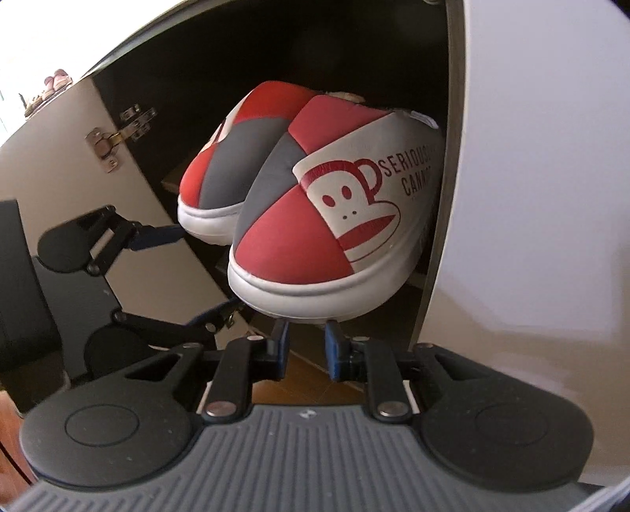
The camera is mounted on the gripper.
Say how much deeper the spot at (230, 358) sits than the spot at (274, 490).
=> 0.045 m
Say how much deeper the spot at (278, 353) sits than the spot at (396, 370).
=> 0.021 m
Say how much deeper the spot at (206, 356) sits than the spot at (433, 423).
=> 0.035 m
